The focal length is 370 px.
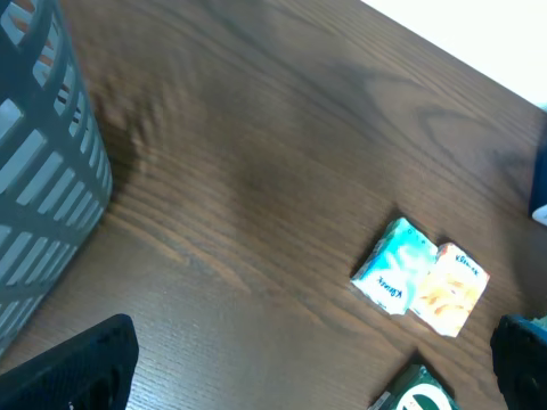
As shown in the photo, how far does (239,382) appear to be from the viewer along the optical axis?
1.016 feet

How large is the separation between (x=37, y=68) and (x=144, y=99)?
0.21m

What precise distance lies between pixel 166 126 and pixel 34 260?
16.3 centimetres

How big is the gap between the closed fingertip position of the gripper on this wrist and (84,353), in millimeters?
50

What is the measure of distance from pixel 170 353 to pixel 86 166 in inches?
6.45

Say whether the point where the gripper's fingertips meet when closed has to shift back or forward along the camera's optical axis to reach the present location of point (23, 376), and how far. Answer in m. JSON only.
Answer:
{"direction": "back", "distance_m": 0.024}

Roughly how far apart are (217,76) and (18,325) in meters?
0.26

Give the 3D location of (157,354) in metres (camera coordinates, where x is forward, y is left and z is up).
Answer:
(0.305, 0.091, -0.120)

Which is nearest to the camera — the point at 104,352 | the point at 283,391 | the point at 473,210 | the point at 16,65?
the point at 104,352

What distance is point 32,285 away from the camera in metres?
0.26

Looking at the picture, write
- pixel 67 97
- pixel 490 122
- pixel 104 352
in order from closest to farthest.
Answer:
pixel 104 352 → pixel 67 97 → pixel 490 122

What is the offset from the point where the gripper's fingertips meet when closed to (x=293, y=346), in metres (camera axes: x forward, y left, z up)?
(0.228, -0.009, -0.090)

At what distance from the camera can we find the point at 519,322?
78 mm

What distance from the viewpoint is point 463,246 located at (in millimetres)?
373

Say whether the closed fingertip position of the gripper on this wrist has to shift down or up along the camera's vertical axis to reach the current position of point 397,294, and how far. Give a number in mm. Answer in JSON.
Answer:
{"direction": "down", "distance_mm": 45}

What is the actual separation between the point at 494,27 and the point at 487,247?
24.0 cm

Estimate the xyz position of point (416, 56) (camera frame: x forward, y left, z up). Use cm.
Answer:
(41.8, -16.8, 17.5)

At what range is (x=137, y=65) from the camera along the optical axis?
14.22 inches

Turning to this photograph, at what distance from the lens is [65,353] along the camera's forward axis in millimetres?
78

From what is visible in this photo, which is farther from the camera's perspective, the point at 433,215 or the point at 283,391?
the point at 433,215

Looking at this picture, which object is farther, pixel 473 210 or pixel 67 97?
pixel 473 210

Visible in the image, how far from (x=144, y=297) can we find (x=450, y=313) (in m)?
0.27

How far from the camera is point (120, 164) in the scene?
0.34m

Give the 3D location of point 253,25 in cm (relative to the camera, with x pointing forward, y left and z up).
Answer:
(39.2, 2.0, 18.9)

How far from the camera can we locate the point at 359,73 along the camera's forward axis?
40.0cm

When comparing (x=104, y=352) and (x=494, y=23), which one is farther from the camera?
(x=494, y=23)

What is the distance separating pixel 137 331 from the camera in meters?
0.31
